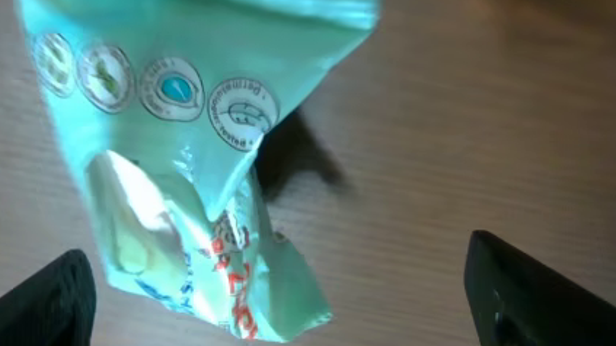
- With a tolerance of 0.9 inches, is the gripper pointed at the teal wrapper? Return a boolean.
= false
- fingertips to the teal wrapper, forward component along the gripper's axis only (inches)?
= 0.7
